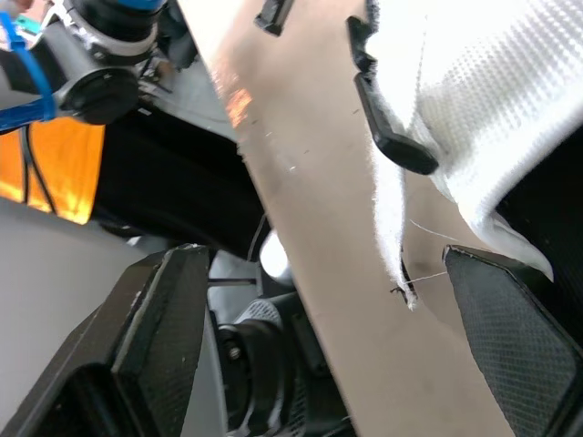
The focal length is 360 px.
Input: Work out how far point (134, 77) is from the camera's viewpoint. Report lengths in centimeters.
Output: 27.9
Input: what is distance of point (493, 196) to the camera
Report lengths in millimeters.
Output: 81
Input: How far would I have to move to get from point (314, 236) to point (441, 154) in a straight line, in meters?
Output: 0.109
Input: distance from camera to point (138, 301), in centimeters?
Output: 6.5
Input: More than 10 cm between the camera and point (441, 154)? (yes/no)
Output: no
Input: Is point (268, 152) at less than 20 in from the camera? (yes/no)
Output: yes
